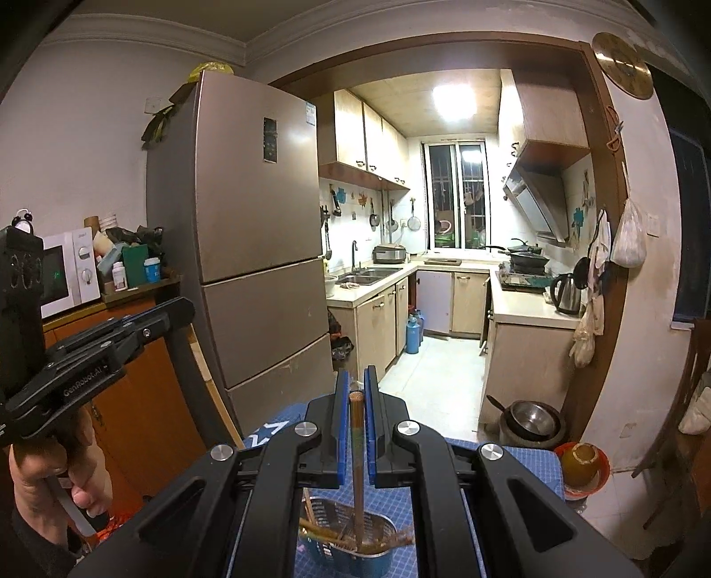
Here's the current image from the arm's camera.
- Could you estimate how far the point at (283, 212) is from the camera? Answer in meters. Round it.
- Roughly 0.92 m from the viewpoint.
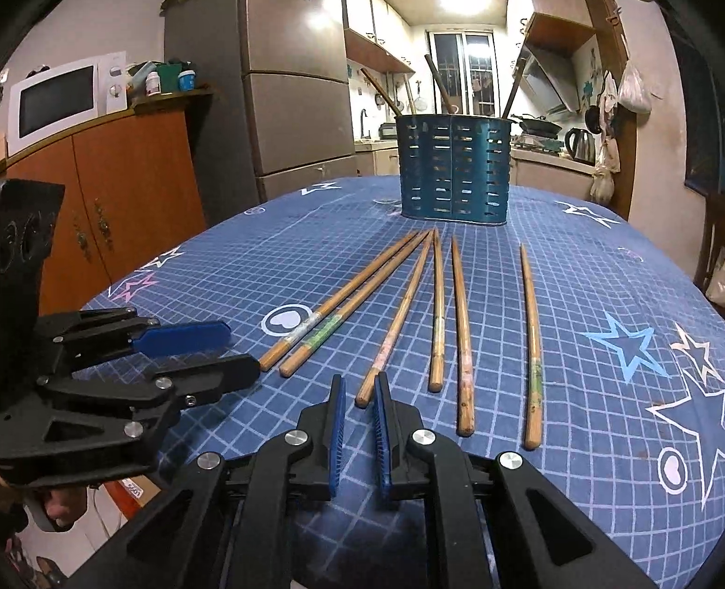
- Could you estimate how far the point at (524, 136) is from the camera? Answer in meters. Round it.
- Roughly 1.54 m from the viewpoint.
